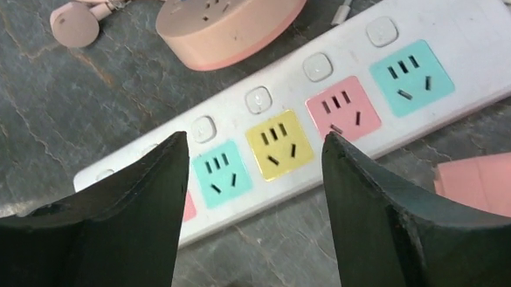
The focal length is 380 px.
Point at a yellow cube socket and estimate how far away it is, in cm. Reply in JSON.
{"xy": [278, 140], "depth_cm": 22.7}
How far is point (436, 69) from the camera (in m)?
0.202
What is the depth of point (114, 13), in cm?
33.4
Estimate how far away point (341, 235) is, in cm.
11.4
